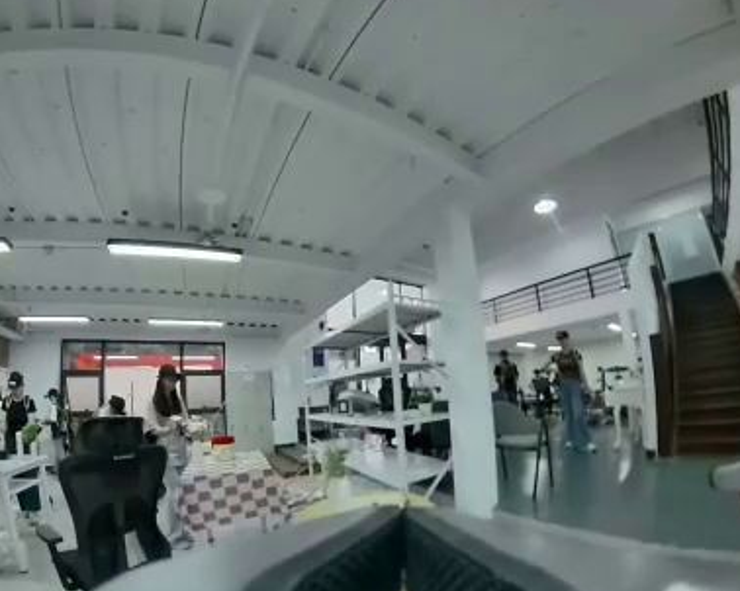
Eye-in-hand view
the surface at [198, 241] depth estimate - 287.3 cm
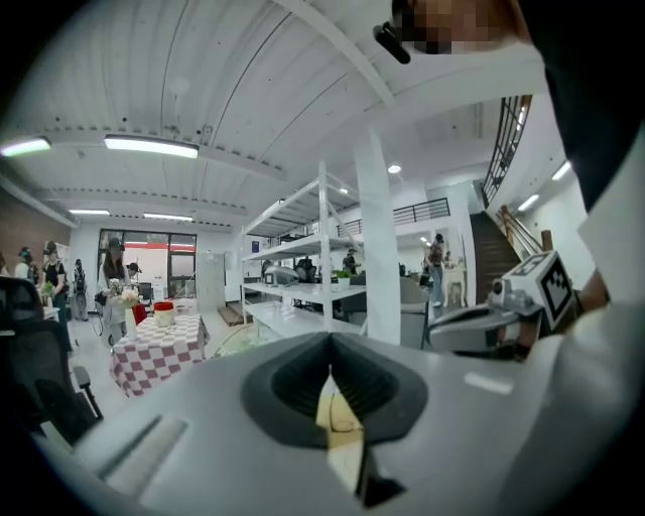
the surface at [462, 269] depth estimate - 238.7 cm
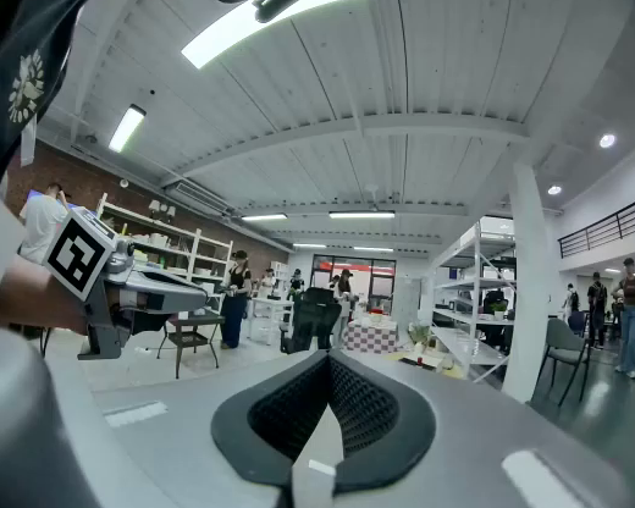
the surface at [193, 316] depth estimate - 179.2 cm
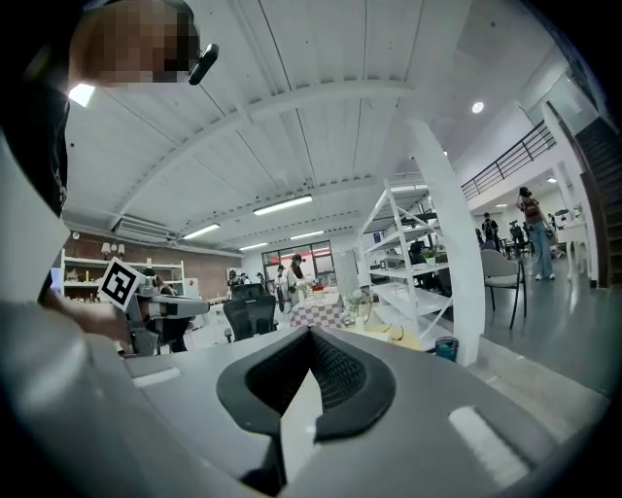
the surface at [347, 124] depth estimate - 148.1 cm
